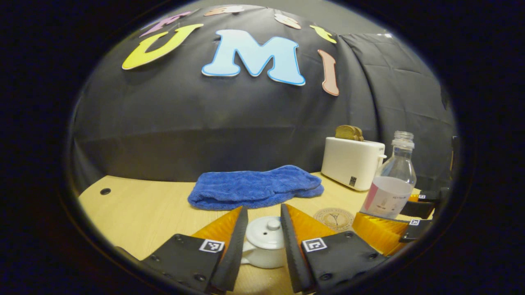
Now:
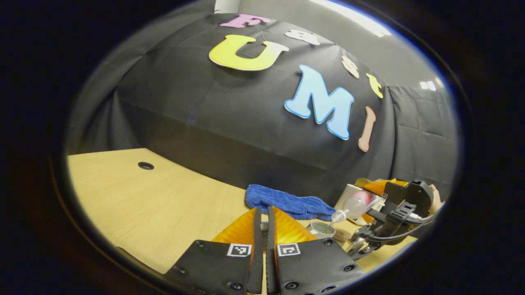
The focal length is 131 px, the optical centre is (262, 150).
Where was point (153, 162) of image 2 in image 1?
[110, 185]
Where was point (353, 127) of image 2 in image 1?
[307, 70]
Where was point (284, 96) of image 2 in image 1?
[201, 65]
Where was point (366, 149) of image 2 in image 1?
[335, 92]
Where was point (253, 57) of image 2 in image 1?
[162, 46]
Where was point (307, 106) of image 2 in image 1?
[232, 63]
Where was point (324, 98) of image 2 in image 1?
[255, 49]
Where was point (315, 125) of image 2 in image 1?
[251, 80]
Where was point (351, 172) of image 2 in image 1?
[328, 122]
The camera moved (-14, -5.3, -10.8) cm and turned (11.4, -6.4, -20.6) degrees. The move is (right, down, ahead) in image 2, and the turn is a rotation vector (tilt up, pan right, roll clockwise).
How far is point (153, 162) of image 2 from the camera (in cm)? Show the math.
In image 1: (110, 185)
Lens distortion: too large to triangulate
Depth by eye ~ 34.8 cm
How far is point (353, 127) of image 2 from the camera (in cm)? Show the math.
In image 1: (307, 70)
Lens distortion: too large to triangulate
Depth by eye ~ 56.9 cm
